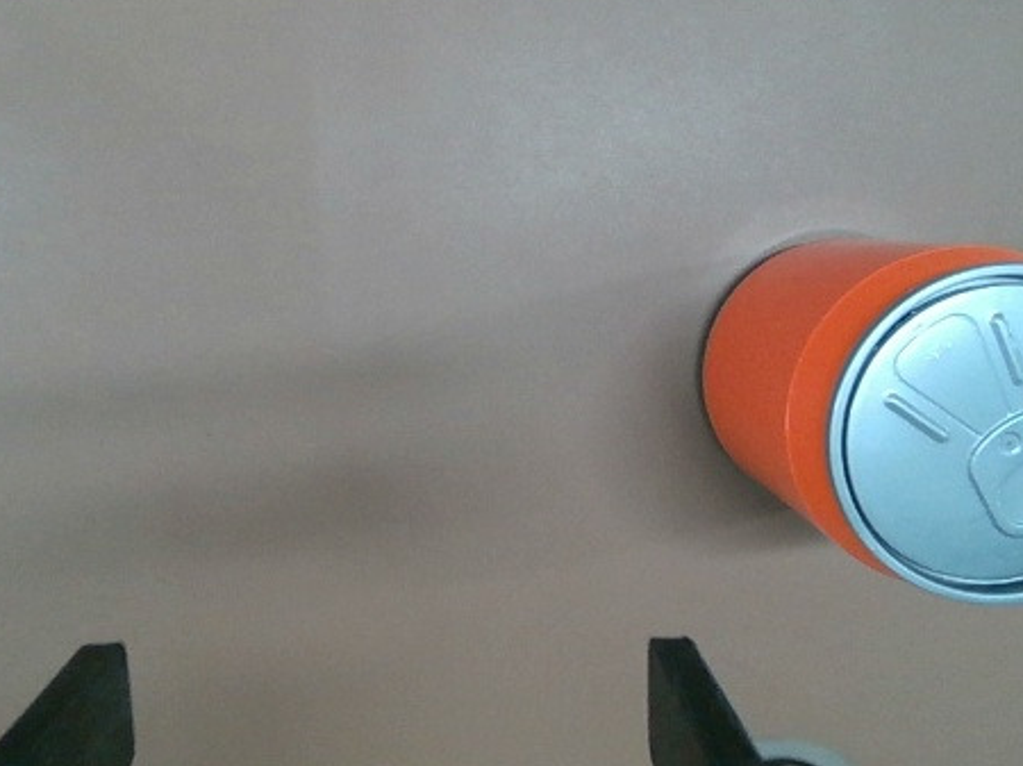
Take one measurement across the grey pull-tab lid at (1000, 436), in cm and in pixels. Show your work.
Actual span ≈ 16.4 cm
Opposite edges: (1000, 267), (1000, 598)
Span in pixels = 598 - 267 = 331 px
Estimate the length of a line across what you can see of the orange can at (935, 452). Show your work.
Actual span ≈ 16.8 cm
Opposite edges: (928, 587), (946, 246)
Span in pixels = √((946 - 928)² + (587 - 246)²) = 341 px
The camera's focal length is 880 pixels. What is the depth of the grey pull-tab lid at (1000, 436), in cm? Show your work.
Depth = focal length · actual span / span in pixels = 880 · 16.4 / 331 = 43.6 cm
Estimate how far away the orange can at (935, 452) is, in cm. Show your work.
Depth = focal length · actual span / span in pixels = 880 · 16.8 / 341 = 43.4 cm
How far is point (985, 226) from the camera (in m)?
0.595
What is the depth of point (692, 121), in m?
0.592
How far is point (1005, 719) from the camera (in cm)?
64.3
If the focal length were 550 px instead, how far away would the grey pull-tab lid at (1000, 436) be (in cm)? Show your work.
Depth = focal length · actual span / span in pixels = 550 · 16.4 / 331 = 27.3 cm
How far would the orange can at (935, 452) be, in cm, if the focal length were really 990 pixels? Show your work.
Depth = focal length · actual span / span in pixels = 990 · 16.8 / 341 = 48.8 cm
